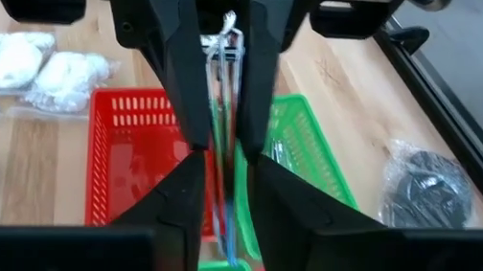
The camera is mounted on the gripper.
**To reach the red basket @ (137, 146) from the image centre, should the gripper move away from or towards the image's left edge?**
towards

**Suppose the planner flips the frame vertically. Which side, left or right, holds the red basket @ (137, 146)?**
left

